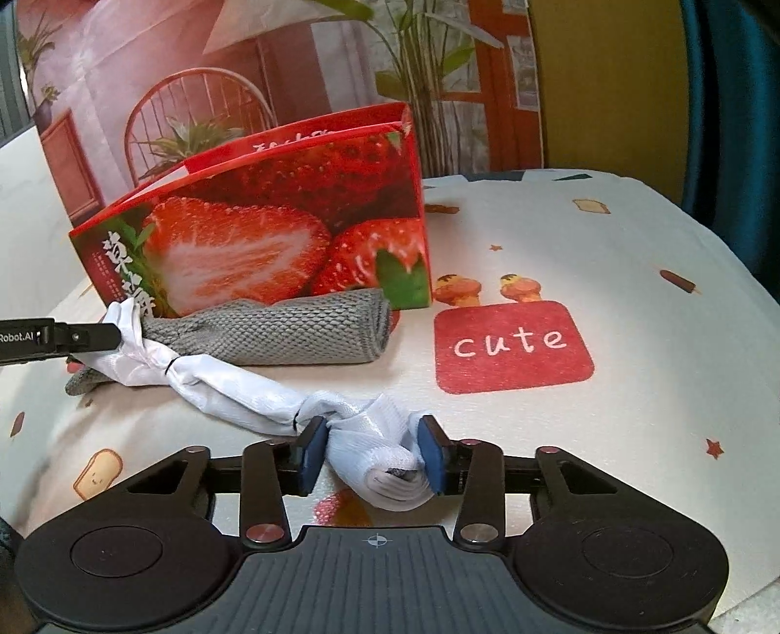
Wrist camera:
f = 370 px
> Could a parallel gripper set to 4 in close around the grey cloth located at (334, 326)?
yes
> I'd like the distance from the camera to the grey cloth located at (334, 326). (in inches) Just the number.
8.7
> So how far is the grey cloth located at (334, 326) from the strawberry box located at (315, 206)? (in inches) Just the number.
3.1
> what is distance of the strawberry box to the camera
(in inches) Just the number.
8.6
